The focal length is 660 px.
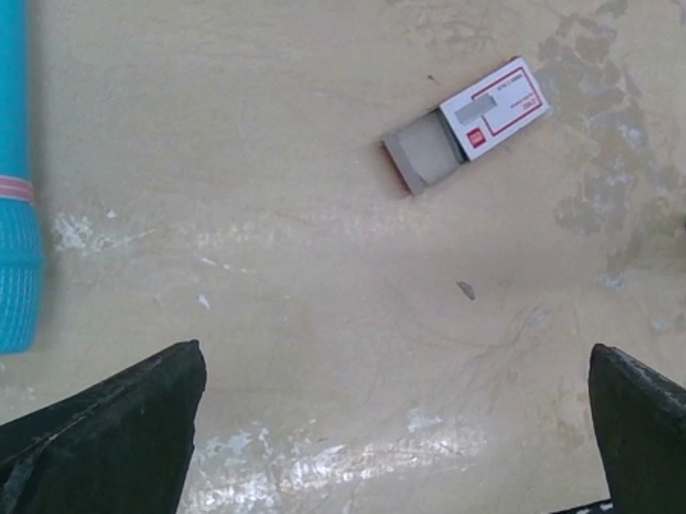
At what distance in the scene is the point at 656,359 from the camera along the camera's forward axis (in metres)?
0.421

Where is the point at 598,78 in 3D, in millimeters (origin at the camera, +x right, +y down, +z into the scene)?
(170, -119, 416)

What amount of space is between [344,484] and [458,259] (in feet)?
0.455

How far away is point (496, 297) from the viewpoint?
38.4 cm

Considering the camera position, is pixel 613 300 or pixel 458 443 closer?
pixel 458 443

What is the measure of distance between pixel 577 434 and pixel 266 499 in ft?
0.639

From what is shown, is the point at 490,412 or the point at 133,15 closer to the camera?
the point at 133,15

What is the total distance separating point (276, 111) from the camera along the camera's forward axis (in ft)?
1.140

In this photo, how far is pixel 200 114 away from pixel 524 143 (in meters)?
0.192

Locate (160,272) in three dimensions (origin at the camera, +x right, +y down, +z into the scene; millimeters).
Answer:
(-86, 7, 326)

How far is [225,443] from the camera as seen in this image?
332 millimetres

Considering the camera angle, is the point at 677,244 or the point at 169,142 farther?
the point at 677,244

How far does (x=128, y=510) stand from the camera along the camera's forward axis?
4.51 inches

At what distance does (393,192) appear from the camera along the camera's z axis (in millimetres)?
365

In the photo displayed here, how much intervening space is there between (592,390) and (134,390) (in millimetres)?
92

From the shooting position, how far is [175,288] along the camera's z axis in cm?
32.8

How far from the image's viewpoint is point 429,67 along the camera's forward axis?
0.377m
